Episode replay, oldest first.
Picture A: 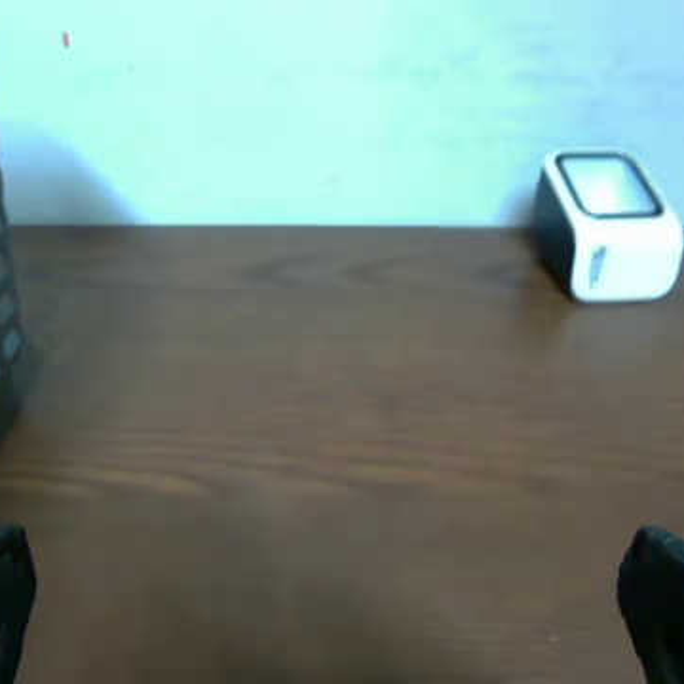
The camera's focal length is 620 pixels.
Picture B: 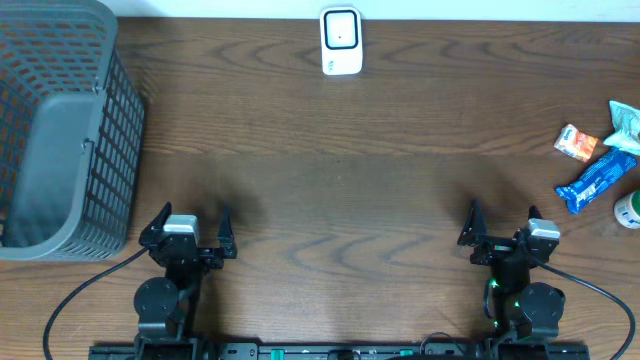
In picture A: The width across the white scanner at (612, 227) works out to 12 cm.
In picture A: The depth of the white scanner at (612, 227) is 45 cm.
